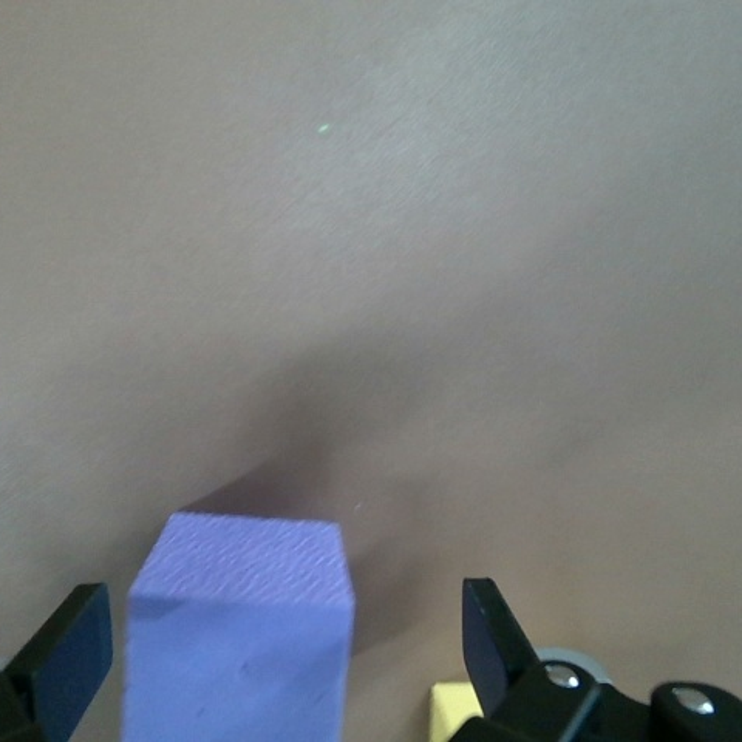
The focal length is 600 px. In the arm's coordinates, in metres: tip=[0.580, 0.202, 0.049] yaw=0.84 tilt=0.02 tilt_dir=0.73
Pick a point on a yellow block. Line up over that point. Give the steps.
Yellow block: at (455, 704)
Going straight down, the gripper lands at: (288, 577)
Gap right in the picture ≈ 0.059 m
Gap up in the picture ≈ -0.071 m
Picture right, in the arm's axes = (cos(yaw), sin(yaw)) = (cos(0.84), sin(0.84)) = (0.667, 0.745)
Picture up, in the arm's axes = (-sin(yaw), cos(yaw)) = (-0.745, 0.667)
Move = gap right × picture right + gap up × picture up = 0.059 × (0.667, 0.745) + (-0.071) × (-0.745, 0.667) = (0.092, -0.003) m
New position = tip + move = (0.580, 0.202) + (0.092, -0.003) = (0.672, 0.199) m
Distance to move = √(0.092² + (-0.003)²) = 0.092 m
Already lined up (within 0.02 m)? 0.092 ≥ 0.02, so no
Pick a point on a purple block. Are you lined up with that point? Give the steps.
Purple block: at (241, 602)
Going straight down, the gripper lands at: (288, 577)
Gap right in the picture ≈ -0.013 m
Gap up in the picture ≈ -0.002 m
Picture right, in the arm's axes = (cos(yaw), sin(yaw)) = (cos(0.84), sin(0.84)) = (0.667, 0.745)
Picture up, in the arm's axes = (-sin(yaw), cos(yaw)) = (-0.745, 0.667)
Move = gap right × picture right + gap up × picture up = -0.013 × (0.667, 0.745) + (-0.002) × (-0.745, 0.667) = (-0.007, -0.011) m
New position = tip + move = (0.580, 0.202) + (-0.007, -0.011) = (0.573, 0.191) m
Distance to move = √((-0.007)² + (-0.011)²) = 0.013 m
Lined up (within 0.02 m)? 0.013 < 0.02, so yes
